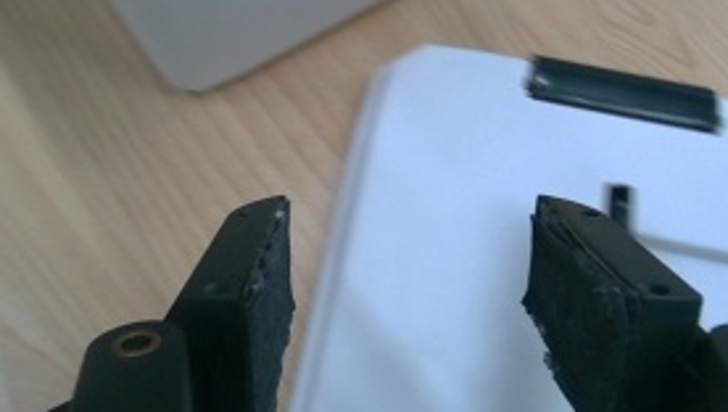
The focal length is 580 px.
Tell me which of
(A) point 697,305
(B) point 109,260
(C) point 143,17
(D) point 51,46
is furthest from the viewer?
(D) point 51,46

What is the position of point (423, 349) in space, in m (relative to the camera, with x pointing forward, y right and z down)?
(0.170, 0.018, 0.043)

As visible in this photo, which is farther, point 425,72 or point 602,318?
point 425,72

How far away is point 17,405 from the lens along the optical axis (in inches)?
7.32

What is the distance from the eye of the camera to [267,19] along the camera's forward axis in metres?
0.204

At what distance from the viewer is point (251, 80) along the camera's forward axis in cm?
23.3

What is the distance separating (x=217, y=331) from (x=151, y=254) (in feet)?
0.477

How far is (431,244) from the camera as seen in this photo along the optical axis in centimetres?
18.2

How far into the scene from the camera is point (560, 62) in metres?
0.210

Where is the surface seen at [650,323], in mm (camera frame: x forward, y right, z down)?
(71, 35, 15)

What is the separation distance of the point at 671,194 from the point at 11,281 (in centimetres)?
22.9

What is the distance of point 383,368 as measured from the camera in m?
0.168

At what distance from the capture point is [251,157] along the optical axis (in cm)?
22.1

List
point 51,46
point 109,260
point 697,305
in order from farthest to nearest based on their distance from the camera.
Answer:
point 51,46, point 109,260, point 697,305

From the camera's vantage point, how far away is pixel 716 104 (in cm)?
20.6

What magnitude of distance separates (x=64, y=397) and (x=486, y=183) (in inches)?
6.15

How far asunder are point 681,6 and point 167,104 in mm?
229

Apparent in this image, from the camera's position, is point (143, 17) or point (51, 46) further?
point (51, 46)

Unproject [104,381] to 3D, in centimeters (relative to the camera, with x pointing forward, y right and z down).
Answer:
(6.2, -2.8, 1.9)

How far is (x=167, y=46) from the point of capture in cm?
19.4

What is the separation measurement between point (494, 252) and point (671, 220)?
0.061 metres

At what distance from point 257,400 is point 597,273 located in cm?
4.9

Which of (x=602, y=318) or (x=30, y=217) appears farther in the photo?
(x=30, y=217)
